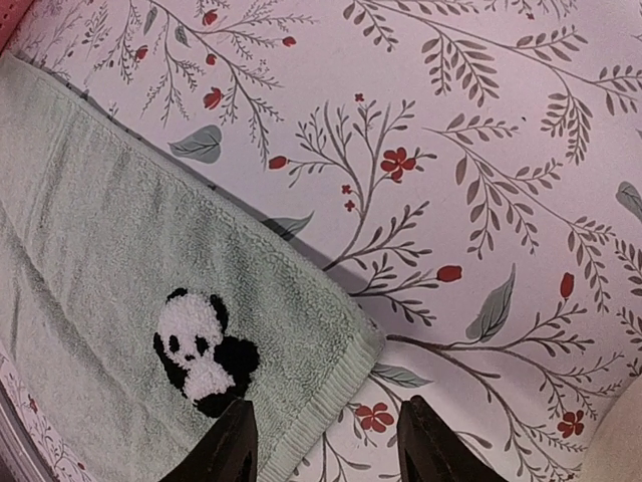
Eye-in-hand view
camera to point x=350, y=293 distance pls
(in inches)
5.3 inches
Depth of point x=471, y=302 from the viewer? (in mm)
121 millimetres
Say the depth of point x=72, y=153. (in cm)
18.9 centimetres
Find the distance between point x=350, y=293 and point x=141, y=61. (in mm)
184 millimetres
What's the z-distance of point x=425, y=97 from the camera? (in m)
0.127 metres
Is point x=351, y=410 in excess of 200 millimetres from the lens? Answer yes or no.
no
